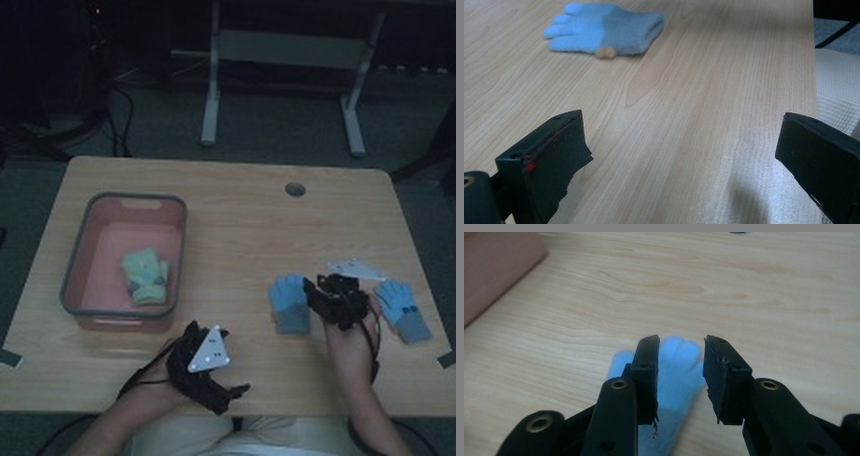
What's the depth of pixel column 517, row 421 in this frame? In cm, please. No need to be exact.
16
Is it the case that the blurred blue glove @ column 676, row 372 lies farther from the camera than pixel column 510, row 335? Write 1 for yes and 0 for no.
0
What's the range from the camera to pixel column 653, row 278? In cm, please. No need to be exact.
26
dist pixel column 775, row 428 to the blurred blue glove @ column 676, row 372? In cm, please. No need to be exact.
11
